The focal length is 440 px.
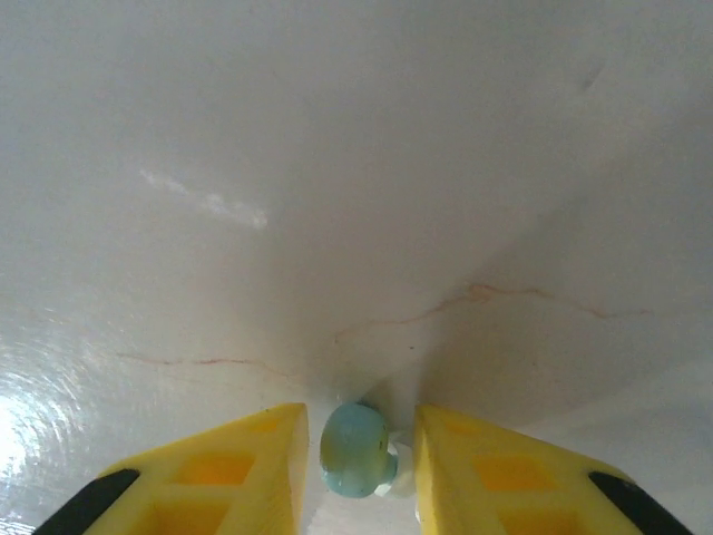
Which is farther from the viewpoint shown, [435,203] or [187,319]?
[187,319]

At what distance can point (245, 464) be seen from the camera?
6.9 centimetres

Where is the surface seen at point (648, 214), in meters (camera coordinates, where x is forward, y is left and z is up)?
(0.062, -0.042, 0.007)

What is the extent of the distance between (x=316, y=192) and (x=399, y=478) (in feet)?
0.22

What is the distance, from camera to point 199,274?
8.2 centimetres

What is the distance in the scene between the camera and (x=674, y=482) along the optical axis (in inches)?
3.67

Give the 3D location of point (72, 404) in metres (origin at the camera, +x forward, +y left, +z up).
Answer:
(0.115, 0.075, -0.037)

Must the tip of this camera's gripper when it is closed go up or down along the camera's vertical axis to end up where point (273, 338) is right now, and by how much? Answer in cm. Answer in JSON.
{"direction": "up", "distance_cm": 1.9}

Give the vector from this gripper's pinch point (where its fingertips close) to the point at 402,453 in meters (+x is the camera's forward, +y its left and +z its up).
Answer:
(0.003, -0.009, -0.008)

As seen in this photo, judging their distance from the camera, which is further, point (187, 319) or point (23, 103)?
point (187, 319)

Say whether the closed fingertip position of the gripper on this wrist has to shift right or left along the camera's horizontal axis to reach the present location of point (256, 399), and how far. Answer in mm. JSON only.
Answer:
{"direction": "left", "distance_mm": 24}

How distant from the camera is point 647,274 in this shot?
2.64 inches

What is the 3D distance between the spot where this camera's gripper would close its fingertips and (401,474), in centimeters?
1.6

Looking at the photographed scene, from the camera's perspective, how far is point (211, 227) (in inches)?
2.99

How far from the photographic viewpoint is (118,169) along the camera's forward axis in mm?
72

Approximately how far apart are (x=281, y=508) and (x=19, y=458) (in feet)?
0.40

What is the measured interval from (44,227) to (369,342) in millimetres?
66

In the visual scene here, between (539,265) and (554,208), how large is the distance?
1.0 centimetres

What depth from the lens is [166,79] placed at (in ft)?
0.20

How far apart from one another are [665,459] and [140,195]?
4.52 inches

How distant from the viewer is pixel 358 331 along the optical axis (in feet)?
0.28

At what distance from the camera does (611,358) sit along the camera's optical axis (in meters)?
0.08

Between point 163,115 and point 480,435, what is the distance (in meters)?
0.07

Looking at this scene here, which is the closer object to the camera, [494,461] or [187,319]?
[494,461]

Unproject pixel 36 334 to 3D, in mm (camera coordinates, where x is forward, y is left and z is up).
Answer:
(101, 74, -16)
